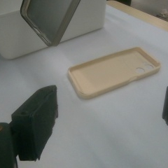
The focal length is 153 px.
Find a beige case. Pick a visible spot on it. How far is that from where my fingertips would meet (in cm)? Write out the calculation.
Where the fingertips would meet: at (108, 92), depth ≈ 11.2 cm
Beige case: at (113, 71), depth ≈ 29.2 cm
Forward = object depth − fingertip depth = 29.2 − 11.2 = 18.0 cm
Right of the fingertips ≈ 2.3 cm
Down from the fingertips ≈ -3.0 cm
Straight-line distance = √(forward² + right² + down²) = √(18.0² + 2.3² + (-3.0)²) = 18.4 cm
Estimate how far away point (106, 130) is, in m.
0.211
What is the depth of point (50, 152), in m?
0.192
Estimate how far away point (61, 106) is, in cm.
24.1
